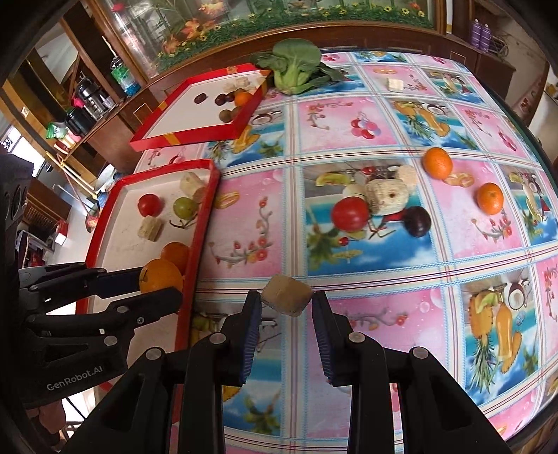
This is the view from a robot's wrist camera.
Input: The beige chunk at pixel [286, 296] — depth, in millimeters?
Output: Around 109 mm.
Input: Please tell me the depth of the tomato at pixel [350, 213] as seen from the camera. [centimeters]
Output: Around 17.8 cm.
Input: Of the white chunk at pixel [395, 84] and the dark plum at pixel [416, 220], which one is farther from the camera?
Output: The white chunk.
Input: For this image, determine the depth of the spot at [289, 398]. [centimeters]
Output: Around 13.9 cm.
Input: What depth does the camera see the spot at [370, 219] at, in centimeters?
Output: Around 19.6 cm.
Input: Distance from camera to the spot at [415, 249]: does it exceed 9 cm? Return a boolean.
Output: True
